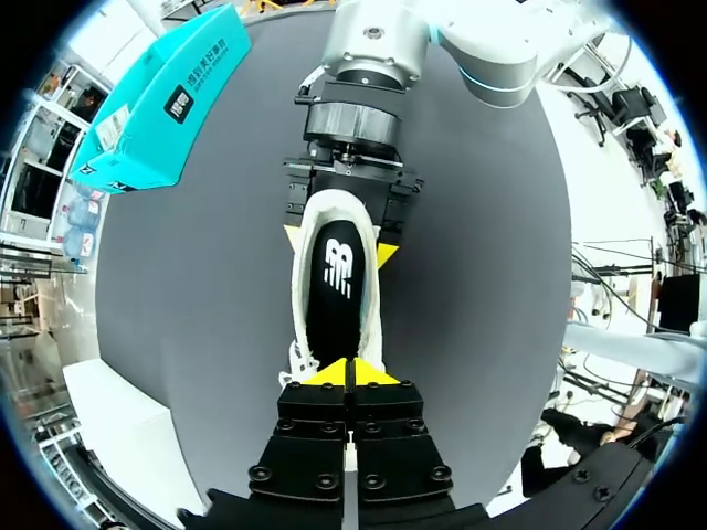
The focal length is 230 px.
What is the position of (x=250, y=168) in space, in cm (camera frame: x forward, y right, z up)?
(29.3, -14.7, 14.9)

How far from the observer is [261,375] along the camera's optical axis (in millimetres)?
277

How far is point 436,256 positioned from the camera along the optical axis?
0.28 metres

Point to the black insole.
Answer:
(337, 282)

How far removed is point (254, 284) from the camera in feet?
0.93

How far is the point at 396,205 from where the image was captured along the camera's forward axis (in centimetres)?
21.1

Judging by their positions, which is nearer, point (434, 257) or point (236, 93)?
point (434, 257)

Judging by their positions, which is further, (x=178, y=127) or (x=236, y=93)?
(x=236, y=93)

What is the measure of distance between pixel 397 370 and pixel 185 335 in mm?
315

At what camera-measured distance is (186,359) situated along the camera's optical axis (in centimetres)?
28.2

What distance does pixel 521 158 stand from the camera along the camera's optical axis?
0.921 ft

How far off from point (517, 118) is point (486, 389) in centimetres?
47.5

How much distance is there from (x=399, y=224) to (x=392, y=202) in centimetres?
2.2

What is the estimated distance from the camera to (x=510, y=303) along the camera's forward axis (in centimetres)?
27.0

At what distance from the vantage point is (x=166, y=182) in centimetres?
28.0

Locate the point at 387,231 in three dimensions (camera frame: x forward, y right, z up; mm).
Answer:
(220, 34, 38)

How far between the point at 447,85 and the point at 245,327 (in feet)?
1.68
